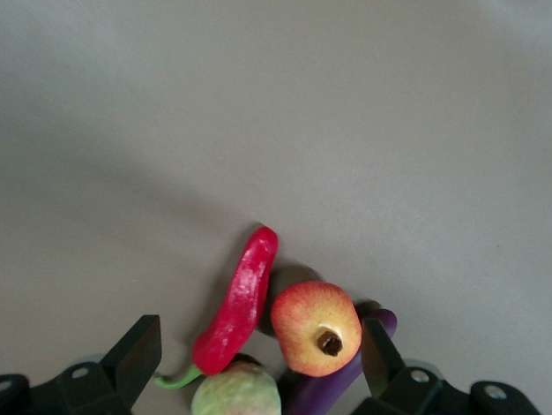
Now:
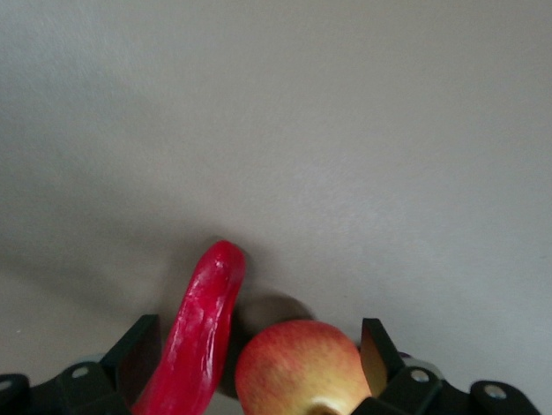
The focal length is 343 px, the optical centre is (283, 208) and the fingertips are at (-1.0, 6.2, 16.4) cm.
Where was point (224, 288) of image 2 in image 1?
[265, 257]
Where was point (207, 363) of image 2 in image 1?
[253, 304]
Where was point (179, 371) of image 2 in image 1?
[235, 308]
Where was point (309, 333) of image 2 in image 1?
[319, 286]
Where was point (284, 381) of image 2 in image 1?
[302, 313]
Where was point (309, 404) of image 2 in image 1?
[317, 326]
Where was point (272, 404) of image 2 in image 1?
[294, 325]
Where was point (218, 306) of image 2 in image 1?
[261, 268]
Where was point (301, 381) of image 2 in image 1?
[313, 313]
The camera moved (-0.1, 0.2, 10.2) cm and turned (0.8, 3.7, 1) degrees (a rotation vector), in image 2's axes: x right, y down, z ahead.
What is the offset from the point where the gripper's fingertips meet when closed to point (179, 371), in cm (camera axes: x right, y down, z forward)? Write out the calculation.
Same point in image 1: (235, 308)
Lens distortion: small
With the camera's turn undone = (235, 308) rotated by (-0.8, -3.7, -1) degrees = (214, 315)
Disparity in y = 315 - 371 = -56 px
Pixels from centre = 315 - 208 = 107 px
Depth = (focal length · move down - pixels from centre · move ahead) / disparity = (343 · 0.2 - 107 · 10.2) / (-56) = (68.6 - 1091.4) / (-56) = -1022.8 / (-56) = 18.3 cm
Right of the camera = (x - centre x) · depth / focal length = (179 - 283) · 18.3 / 343 = -5.5 cm
Down from the camera = (y - centre y) · depth / focal length = (371 - 208) · 18.3 / 343 = 8.7 cm
From the fingertips = (right, down, depth) - fingertips = (-5.5, 8.7, 18.3) - (-1.0, 6.2, 16.4) = (-4.5, 2.5, 1.9) cm
Is that point where the fingertips would close? no
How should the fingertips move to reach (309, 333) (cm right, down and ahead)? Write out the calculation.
Same point in image 1: (319, 286)
Lens distortion: small
With the camera's turn undone = (319, 286) rotated by (-0.8, -3.7, -1) degrees = (298, 290)
Disparity in y = 290 - 333 = -43 px
Pixels from centre = 290 - 208 = 82 px
Depth = (focal length · move down - pixels from centre · move ahead) / disparity = (343 · 0.2 - 82 · 10.2) / (-43) = (68.6 - 836.4) / (-43) = -767.8 / (-43) = 17.9 cm
Right of the camera = (x - centre x) · depth / focal length = (309 - 283) · 17.9 / 343 = 1.4 cm
Down from the camera = (y - centre y) · depth / focal length = (333 - 208) · 17.9 / 343 = 6.5 cm
From the fingertips = (right, down, depth) - fingertips = (1.4, 6.5, 17.9) - (-1.0, 6.2, 16.4) = (2.4, 0.3, 1.5) cm
Is that point where the fingertips would close? maybe
